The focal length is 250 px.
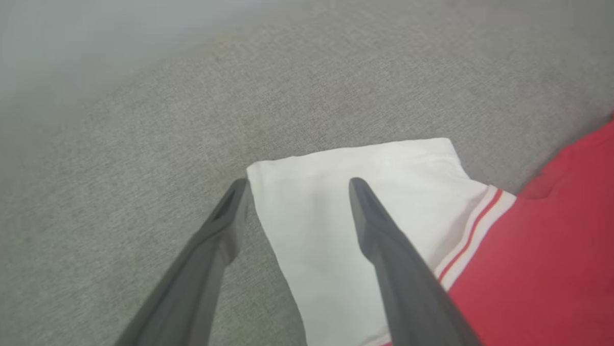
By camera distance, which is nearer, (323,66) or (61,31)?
(323,66)

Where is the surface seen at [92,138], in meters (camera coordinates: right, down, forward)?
(-0.158, -0.025, 0.180)

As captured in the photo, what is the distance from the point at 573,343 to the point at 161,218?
285 mm

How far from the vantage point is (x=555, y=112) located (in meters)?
0.20

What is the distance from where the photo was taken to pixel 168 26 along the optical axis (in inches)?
12.79

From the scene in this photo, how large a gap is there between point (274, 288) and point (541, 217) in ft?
0.63

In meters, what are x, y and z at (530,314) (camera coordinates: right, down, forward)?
(0.147, 0.093, 0.157)

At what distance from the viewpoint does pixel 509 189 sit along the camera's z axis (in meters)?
0.18

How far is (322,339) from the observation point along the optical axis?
0.15m

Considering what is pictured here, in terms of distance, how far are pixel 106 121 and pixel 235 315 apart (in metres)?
0.17

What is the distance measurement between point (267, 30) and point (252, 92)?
2.63 inches

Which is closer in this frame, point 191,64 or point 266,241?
point 266,241

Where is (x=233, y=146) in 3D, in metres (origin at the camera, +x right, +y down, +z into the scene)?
(-0.052, -0.019, 0.179)

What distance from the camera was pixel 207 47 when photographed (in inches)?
8.26

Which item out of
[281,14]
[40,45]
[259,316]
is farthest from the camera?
[40,45]

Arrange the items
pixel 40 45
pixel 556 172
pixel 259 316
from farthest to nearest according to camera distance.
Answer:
pixel 40 45
pixel 556 172
pixel 259 316

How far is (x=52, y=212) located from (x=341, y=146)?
20.1cm

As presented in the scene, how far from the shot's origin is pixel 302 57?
0.677 feet

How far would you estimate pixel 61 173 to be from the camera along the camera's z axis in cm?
17.1

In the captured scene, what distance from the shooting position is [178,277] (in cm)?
6.4

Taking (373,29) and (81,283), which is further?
(373,29)

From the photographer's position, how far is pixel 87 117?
0.19 m

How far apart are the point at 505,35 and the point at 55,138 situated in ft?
1.30
